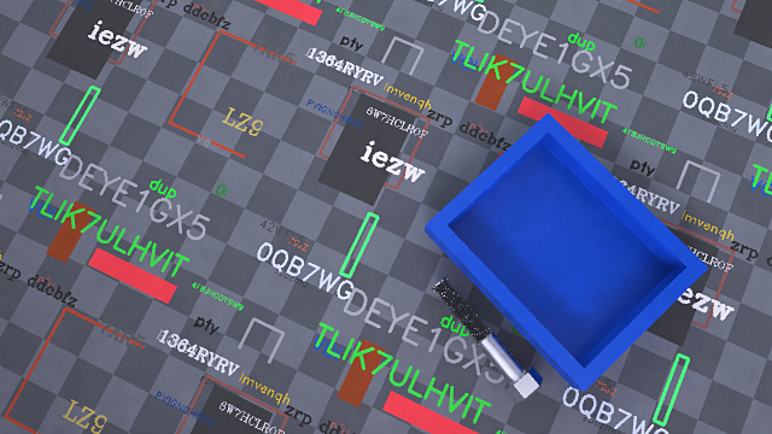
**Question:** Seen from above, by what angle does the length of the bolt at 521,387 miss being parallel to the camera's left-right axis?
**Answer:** 51 deg

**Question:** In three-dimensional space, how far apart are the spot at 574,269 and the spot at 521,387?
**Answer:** 6.5 cm

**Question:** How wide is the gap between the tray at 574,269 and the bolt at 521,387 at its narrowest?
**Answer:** 0.8 cm

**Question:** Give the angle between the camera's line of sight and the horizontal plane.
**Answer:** 79 deg

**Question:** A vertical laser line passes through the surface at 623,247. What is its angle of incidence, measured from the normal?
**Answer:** 0 deg

